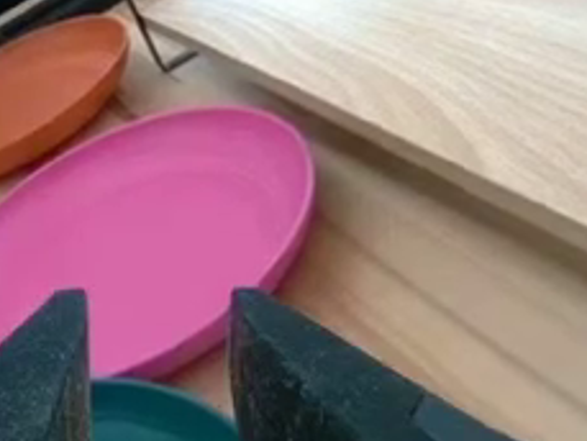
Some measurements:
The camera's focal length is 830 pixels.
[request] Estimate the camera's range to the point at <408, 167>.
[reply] 38cm
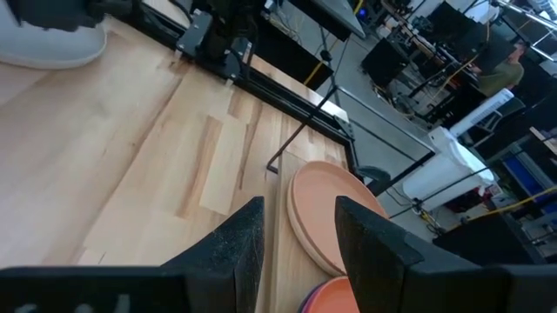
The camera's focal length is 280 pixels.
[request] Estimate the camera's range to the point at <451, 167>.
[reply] 231cm
